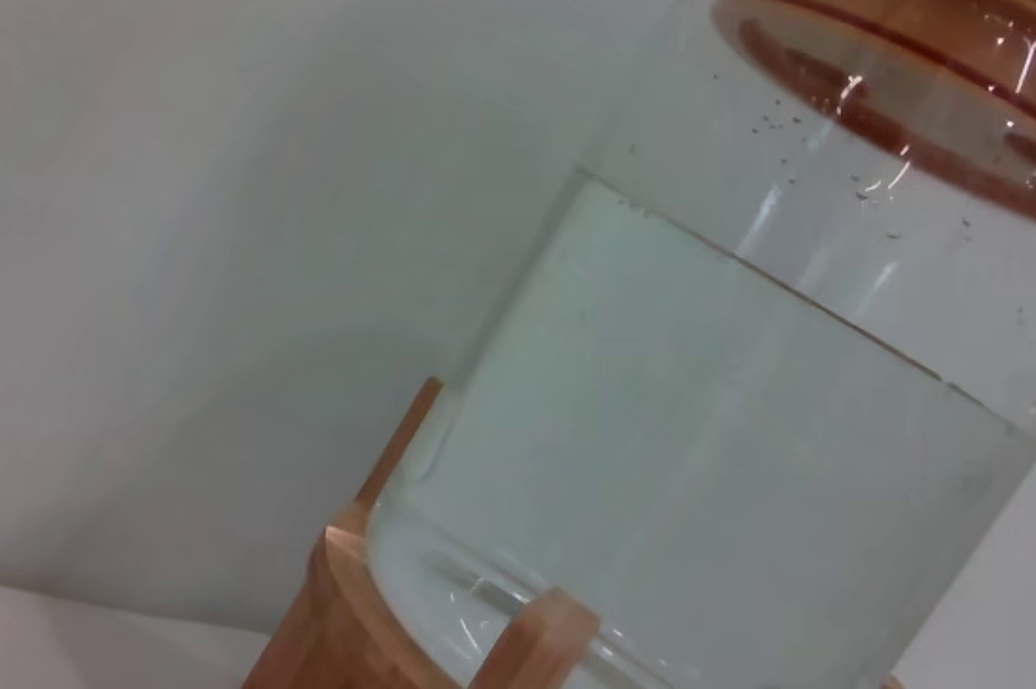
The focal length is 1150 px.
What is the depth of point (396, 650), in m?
0.28
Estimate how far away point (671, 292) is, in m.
0.28
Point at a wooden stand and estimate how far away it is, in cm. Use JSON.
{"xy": [339, 648], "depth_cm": 29.4}
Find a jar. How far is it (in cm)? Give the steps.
Location: (777, 362)
Endpoints: (560, 199), (1022, 474)
Span in pixels = sqrt((1022 - 560)^2 + (474 - 199)^2) = 538 px
True span ≈ 13.5 cm
Depth = focal length * true span / span in pixels = 1150 * 13.5 / 538 = 28.9 cm
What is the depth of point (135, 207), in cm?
37.9
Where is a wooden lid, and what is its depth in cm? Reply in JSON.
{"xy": [917, 8], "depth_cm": 25.5}
